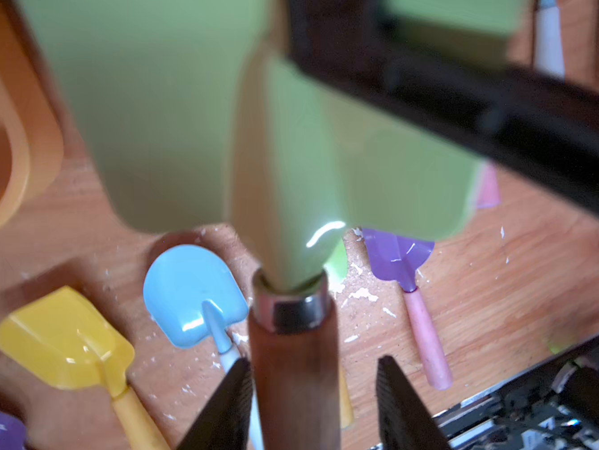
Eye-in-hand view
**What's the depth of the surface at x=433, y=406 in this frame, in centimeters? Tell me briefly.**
The distance from the camera to the surface at x=433, y=406 is 36.7 cm.

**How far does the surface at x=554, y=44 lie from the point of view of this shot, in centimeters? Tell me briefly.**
The surface at x=554, y=44 sits 26.0 cm from the camera.

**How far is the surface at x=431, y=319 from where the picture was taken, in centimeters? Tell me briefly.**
The surface at x=431, y=319 sits 31.3 cm from the camera.

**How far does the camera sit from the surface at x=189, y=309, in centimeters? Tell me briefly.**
The depth of the surface at x=189, y=309 is 27.3 cm.

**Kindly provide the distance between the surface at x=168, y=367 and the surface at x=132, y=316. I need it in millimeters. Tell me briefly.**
Measured point to point, the surface at x=168, y=367 and the surface at x=132, y=316 are 56 mm apart.

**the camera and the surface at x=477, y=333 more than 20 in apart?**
Nope

